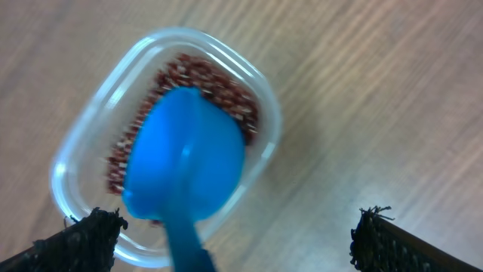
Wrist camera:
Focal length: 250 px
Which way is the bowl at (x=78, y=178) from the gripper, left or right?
My answer: left.
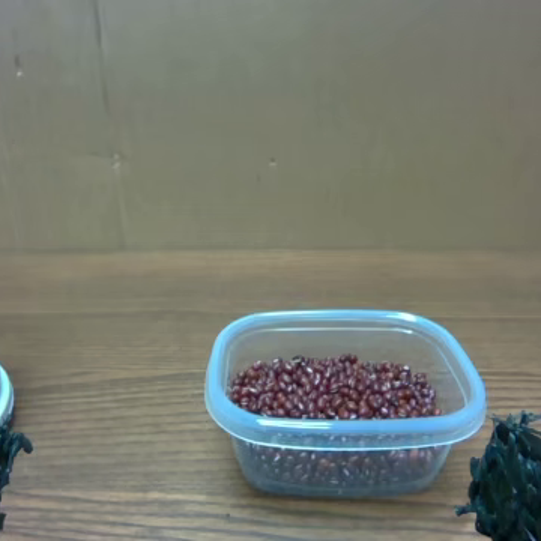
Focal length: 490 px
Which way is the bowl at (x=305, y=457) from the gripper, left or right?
My answer: right.
